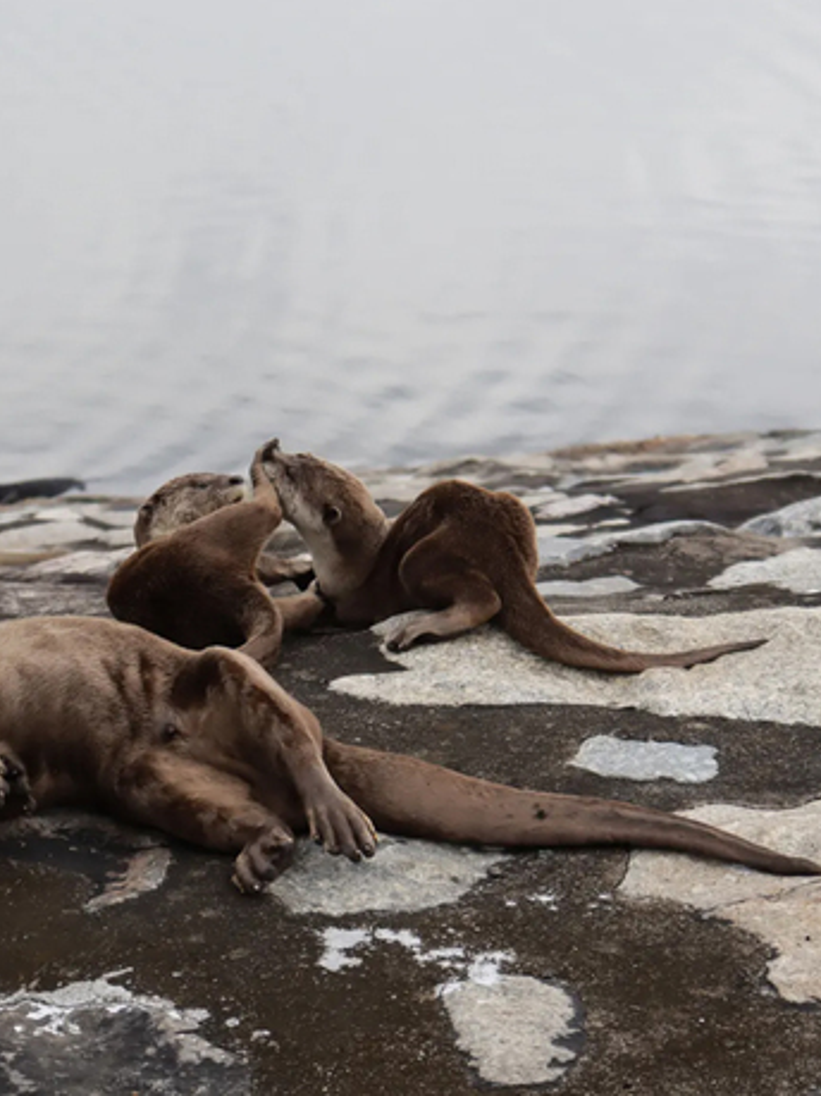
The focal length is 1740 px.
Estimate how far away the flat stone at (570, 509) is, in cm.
778.1
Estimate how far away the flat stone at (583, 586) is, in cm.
550.0
